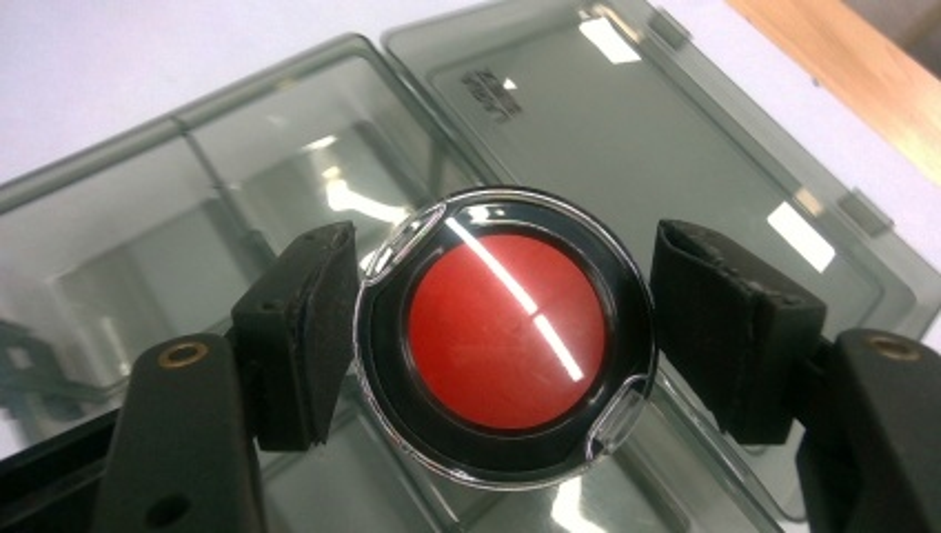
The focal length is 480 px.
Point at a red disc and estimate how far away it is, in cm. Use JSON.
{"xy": [504, 316], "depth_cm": 8.6}
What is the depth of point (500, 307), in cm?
8.6
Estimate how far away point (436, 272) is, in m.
0.089
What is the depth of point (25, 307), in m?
0.156
